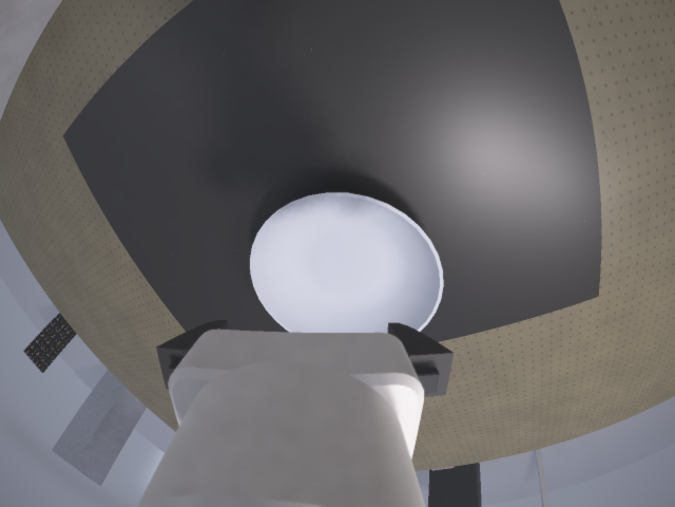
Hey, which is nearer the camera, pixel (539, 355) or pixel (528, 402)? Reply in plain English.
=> Pixel (539, 355) is the nearer one.
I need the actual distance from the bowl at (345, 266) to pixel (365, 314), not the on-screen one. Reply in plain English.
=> About 57mm, straight-line.
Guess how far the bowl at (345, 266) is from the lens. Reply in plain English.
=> Roughly 306mm.
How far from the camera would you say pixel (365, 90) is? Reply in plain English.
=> 224mm.
